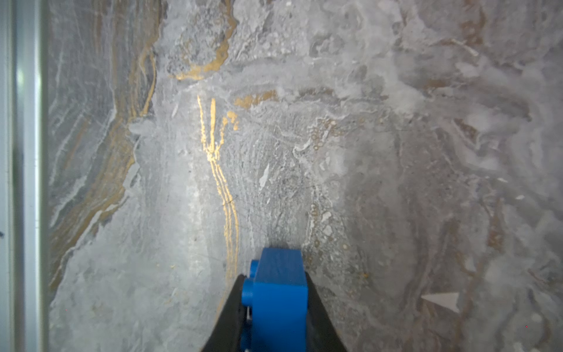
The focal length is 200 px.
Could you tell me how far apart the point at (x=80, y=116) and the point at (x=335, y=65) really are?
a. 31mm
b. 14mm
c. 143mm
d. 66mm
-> c
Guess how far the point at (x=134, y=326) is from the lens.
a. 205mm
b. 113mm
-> b
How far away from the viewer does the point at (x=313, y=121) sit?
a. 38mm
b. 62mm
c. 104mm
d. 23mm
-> c
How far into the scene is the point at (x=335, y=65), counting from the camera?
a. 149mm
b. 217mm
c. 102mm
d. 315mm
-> c
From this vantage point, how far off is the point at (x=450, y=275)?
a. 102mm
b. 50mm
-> a
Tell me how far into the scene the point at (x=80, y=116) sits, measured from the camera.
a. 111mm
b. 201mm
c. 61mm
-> a
